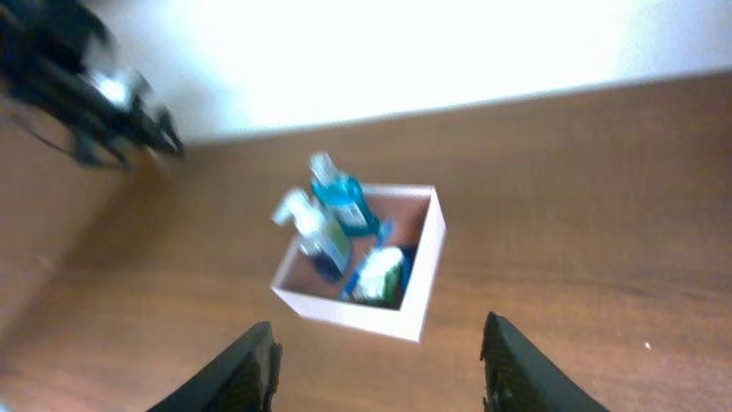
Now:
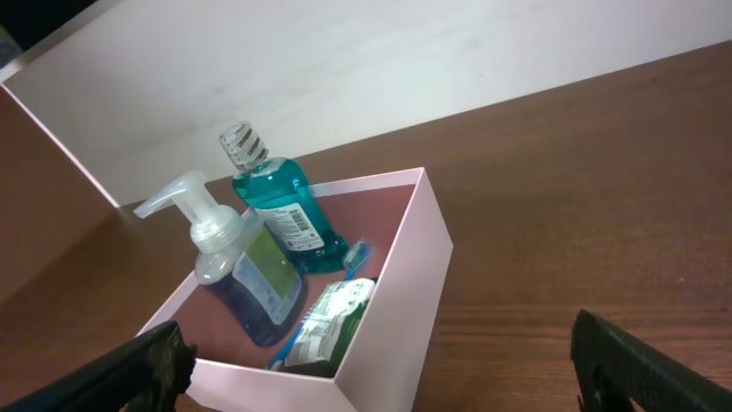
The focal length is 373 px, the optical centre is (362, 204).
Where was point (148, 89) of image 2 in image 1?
[187, 60]
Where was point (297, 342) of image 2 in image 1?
[360, 285]
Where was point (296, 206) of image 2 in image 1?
[353, 204]
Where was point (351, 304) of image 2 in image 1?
[391, 267]
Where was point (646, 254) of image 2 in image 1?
[549, 244]
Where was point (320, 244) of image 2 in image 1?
[365, 224]
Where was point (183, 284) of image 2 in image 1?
[289, 252]
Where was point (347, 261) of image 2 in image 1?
[380, 233]
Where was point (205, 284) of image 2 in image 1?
[306, 254]
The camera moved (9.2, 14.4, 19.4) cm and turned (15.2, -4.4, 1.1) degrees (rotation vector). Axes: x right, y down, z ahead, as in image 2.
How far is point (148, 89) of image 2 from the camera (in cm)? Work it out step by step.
Same point in image 1: (187, 60)
Lens distortion: small
Without the rotation = (187, 60) rotated by (-15.2, 4.4, -1.1) degrees = (229, 171)
Shift in y = 171 - 89 = 82 px
Pixels from centre = 171 - 204 = -33 px
Depth = (focal length * move down - pixels from centre * move ahead) / shift = (373 * 14.4 - (-33) * 19.4) / 82 = (5371.2 - (-640.2)) / 82 = 6011.4 / 82 = 73.3 cm
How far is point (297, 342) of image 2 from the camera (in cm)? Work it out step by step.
Same point in image 1: (360, 285)
Lens distortion: small
Without the rotation = (360, 285) rotated by (-15.2, 4.4, -1.1) degrees = (393, 398)
Shift in x = 393 - 297 = 96 px
Pixels from centre = 393 - 362 = 31 px
Depth = (focal length * move right - pixels from centre * move ahead) / shift = (373 * 9.2 - 31 * 19.4) / 96 = (3431.6 - 601.4) / 96 = 2830.2 / 96 = 29.5 cm
